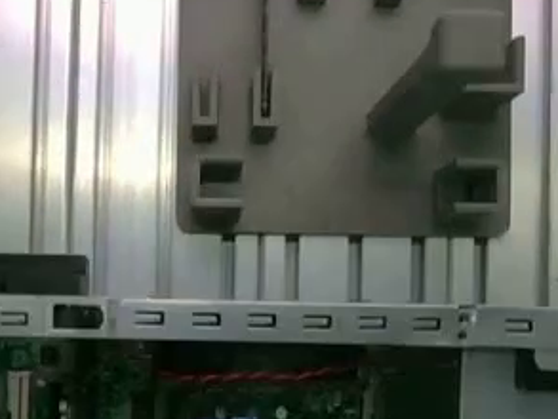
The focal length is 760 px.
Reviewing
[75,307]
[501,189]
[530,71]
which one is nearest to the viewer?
[75,307]

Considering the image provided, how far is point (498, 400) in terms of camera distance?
31.9 centimetres

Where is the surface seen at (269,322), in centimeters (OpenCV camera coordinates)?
(-0.4, 4.5, 29.7)

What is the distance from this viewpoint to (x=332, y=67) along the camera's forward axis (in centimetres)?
49.0

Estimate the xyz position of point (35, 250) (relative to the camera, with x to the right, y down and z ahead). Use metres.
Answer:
(-0.152, 0.025, 0.462)

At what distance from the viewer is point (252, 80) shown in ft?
1.566

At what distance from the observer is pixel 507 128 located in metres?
0.500

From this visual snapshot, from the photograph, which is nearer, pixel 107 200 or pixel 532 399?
pixel 532 399

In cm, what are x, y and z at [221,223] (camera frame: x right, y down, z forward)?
(-3.6, 0.9, 47.0)

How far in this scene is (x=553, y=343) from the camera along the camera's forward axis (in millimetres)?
312

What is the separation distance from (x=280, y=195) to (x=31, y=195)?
15.6 centimetres

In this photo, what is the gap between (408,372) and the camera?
0.396 meters

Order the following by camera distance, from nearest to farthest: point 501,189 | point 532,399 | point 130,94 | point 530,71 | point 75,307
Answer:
point 75,307
point 532,399
point 501,189
point 130,94
point 530,71

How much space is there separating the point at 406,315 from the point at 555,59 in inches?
11.09

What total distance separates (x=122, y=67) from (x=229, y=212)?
0.121 meters

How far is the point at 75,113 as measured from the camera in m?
0.478

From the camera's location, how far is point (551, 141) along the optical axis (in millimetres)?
509

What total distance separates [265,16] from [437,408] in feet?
0.863

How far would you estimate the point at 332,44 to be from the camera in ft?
1.614

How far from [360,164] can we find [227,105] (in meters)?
0.090

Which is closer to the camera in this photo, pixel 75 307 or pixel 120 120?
pixel 75 307

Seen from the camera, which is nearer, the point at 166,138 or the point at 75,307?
the point at 75,307

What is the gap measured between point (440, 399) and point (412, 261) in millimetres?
154
